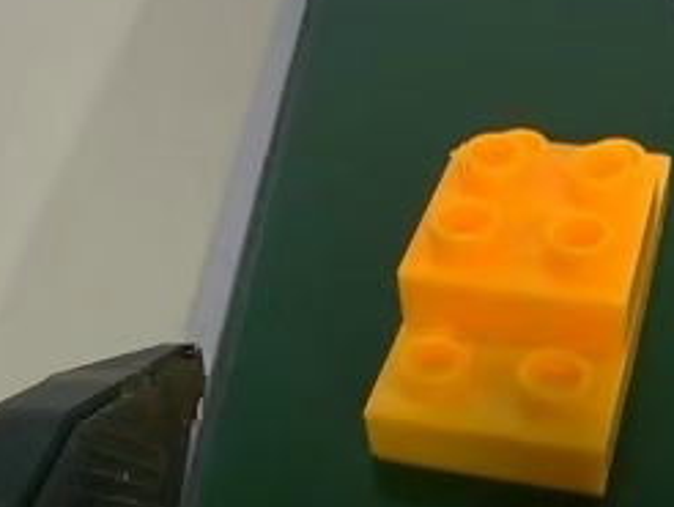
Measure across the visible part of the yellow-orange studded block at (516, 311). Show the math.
Actual size ≈ 4.4 cm
Opposite edges: (479, 475), (554, 143)
Size in the image = √((554 - 479)² + (475 - 143)²) = 340 px
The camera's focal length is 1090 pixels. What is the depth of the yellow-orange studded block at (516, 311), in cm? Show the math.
Depth = focal length × actual size / size in the image = 1090 × 4.4 / 340 = 14.1 cm
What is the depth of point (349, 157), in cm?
18.4
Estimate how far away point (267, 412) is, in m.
0.14
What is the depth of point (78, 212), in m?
0.31
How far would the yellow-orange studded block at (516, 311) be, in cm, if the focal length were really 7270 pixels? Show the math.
Depth = focal length × actual size / size in the image = 7270 × 4.4 / 340 = 94.1 cm
